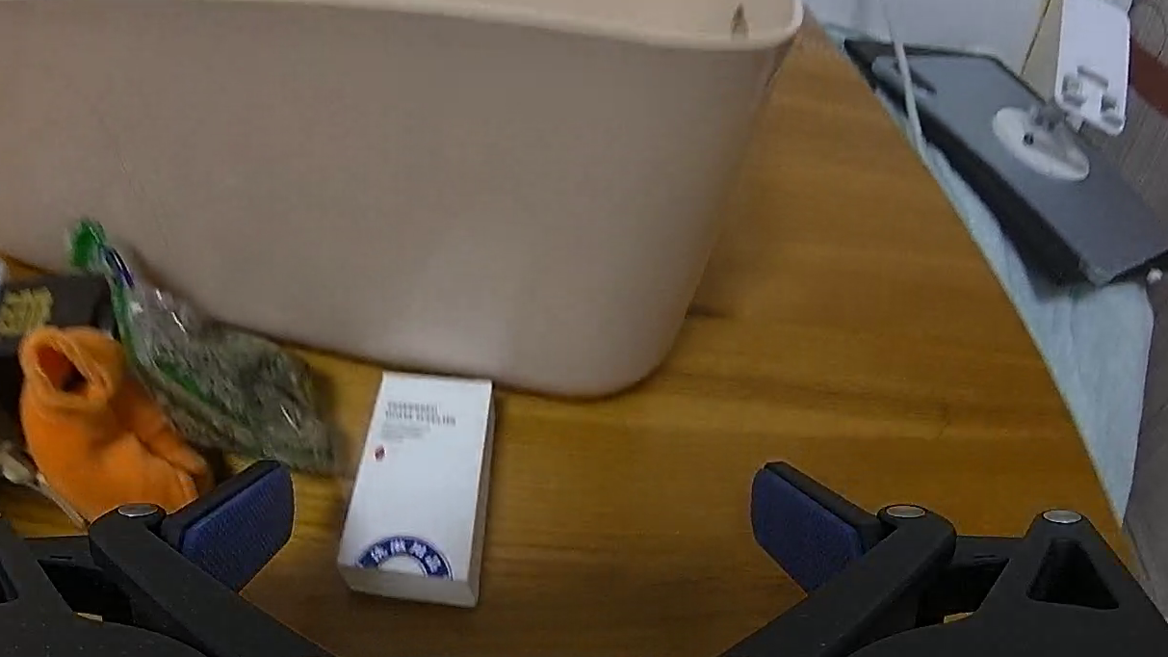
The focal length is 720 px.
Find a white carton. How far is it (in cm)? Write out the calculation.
Pixel: (425, 485)
Edge pixels: (353, 481), (488, 495)
Size in the image = √((488 - 353)² + (495 - 481)²) = 136 px
Physical size ≈ 3.4 cm
Depth = focal length · physical size / size in the image = 720 · 3.4 / 136 = 18.0 cm
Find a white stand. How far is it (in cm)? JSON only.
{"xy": [1048, 144], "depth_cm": 48.0}
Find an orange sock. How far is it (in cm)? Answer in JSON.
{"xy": [94, 426], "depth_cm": 14.4}
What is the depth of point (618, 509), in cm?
18.9
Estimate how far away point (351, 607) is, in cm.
16.1
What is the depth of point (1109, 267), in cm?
39.0
